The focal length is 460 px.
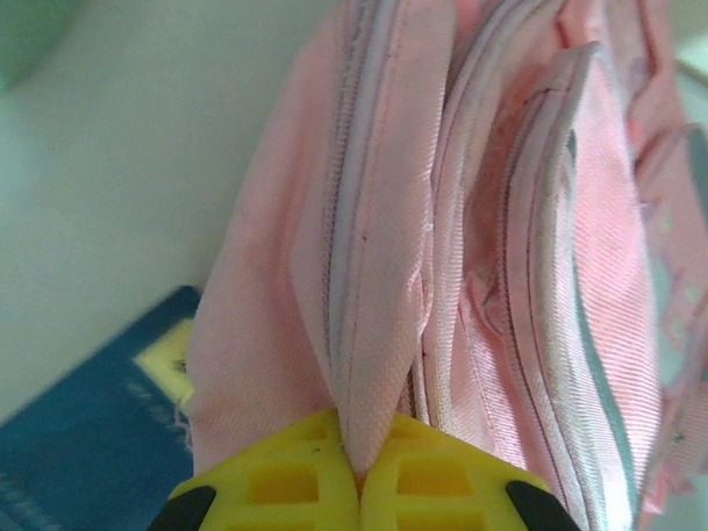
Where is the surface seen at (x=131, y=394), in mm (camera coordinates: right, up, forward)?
(-102, -60, 209)

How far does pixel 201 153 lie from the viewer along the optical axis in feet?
0.82

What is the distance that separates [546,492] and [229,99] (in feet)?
0.83

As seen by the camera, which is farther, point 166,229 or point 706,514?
point 706,514

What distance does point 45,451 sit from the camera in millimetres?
196

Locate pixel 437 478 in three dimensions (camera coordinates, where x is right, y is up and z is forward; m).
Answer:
(0.013, -0.033, 0.071)

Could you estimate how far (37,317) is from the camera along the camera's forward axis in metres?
0.21

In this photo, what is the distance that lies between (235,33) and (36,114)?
11.6 centimetres

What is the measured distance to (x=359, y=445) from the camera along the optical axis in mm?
73

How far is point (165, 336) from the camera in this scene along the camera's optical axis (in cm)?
21.5

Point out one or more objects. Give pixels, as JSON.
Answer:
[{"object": "bag", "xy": [505, 219]}]

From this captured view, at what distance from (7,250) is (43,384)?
0.208 feet

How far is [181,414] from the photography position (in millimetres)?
216

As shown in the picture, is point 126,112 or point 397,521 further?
point 126,112

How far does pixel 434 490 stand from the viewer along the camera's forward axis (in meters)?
0.07

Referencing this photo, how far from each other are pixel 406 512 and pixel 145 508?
19.5 cm

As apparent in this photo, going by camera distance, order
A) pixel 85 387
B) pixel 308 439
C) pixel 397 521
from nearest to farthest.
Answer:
pixel 397 521
pixel 308 439
pixel 85 387

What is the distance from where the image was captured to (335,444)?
76mm
